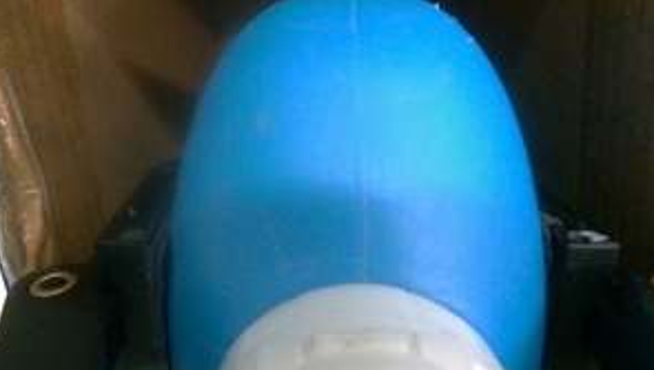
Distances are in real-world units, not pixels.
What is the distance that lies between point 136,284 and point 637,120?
0.080 m

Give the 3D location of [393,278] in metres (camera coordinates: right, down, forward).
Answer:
(0.009, 0.012, 0.066)

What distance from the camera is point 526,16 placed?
0.110m

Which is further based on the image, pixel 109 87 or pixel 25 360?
pixel 109 87

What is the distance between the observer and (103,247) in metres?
0.067

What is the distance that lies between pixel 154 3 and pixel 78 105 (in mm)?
56

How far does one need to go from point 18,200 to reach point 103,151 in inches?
0.59

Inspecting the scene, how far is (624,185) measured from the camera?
0.083m

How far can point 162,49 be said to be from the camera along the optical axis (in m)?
0.132

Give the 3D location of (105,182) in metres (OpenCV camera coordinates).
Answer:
(-0.037, 0.000, 0.077)

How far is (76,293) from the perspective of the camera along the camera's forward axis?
62 mm

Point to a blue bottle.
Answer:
(358, 191)

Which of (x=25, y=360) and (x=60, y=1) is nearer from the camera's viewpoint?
(x=25, y=360)

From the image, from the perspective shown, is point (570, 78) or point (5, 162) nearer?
point (5, 162)

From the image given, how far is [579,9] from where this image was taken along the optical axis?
0.089 meters

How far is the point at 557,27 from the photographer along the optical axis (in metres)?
0.097

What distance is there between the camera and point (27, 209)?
0.068m
